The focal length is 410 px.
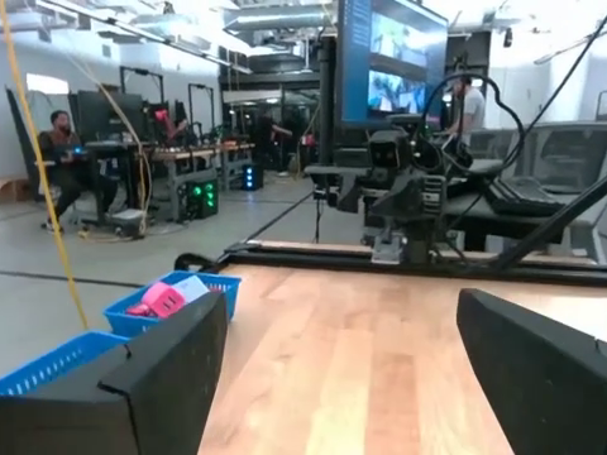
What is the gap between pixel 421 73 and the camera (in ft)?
4.520

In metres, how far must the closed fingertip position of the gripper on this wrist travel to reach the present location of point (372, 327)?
0.464

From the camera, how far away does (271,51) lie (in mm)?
5369

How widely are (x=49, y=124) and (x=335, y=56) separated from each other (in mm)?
3873

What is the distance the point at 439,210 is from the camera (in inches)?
22.23

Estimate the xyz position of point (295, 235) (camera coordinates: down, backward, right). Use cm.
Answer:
(7.5, -370.1, -7.5)

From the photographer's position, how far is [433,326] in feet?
1.818

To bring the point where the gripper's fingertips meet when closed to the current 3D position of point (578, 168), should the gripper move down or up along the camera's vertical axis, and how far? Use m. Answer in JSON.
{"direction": "up", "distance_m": 0.267}

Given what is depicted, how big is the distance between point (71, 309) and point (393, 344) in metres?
2.548

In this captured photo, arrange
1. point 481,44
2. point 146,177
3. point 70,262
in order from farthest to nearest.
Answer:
point 481,44, point 146,177, point 70,262

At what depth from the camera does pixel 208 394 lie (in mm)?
90

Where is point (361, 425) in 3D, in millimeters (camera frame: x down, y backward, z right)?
(181, -371, 53)

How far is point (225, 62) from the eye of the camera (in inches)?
210.09

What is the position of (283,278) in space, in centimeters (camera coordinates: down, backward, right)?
(9.2, -73.7, -3.5)

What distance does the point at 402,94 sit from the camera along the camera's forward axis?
4.350 ft

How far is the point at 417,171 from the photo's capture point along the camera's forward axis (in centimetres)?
61.2

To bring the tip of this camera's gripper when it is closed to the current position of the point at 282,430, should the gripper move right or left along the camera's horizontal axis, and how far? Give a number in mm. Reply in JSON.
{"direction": "left", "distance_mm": 29}

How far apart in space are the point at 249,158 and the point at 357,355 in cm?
529.6

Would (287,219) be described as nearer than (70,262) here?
No

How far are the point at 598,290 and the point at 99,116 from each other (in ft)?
14.482

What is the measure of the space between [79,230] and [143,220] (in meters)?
0.708

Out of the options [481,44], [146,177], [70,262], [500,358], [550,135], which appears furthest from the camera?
[481,44]

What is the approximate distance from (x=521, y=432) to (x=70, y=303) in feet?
9.661

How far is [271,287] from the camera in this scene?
2.288ft

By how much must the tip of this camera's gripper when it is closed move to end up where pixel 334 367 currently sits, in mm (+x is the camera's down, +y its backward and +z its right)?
(139, -354, 25)

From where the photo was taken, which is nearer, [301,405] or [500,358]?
[500,358]

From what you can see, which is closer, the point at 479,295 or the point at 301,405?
the point at 479,295
